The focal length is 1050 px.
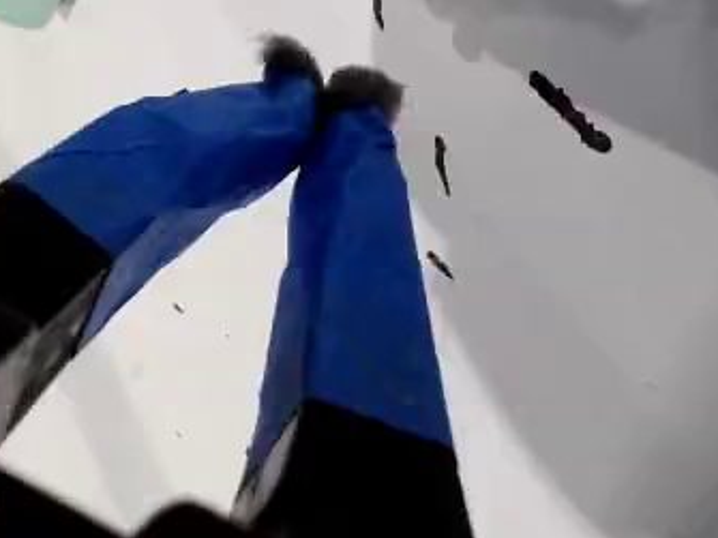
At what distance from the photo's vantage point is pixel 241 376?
25.9 centimetres

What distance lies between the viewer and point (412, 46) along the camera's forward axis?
7.49 inches

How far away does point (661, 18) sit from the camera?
0.154m

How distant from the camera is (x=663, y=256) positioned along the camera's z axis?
0.164 m

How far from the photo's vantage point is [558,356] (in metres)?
0.184

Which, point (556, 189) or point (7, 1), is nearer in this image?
point (556, 189)

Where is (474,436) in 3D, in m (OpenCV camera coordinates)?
(0.022, 0.032, 0.204)

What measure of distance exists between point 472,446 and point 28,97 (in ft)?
0.616

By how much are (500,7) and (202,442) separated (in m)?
0.154

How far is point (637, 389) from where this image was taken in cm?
17.3

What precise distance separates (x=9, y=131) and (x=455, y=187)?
0.198 metres

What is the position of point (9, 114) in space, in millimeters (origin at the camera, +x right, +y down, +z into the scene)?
(-113, -50, 333)

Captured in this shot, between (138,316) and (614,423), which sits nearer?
(614,423)

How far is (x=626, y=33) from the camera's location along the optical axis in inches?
6.23

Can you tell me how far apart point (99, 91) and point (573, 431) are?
161 millimetres

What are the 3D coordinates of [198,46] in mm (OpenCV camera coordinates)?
(-37, -52, 240)

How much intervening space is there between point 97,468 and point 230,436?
0.088 meters

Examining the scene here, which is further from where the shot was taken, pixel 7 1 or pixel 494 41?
pixel 7 1

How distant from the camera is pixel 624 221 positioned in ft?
0.547

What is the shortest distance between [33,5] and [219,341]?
0.110 m

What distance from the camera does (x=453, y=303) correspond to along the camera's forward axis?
0.199 metres
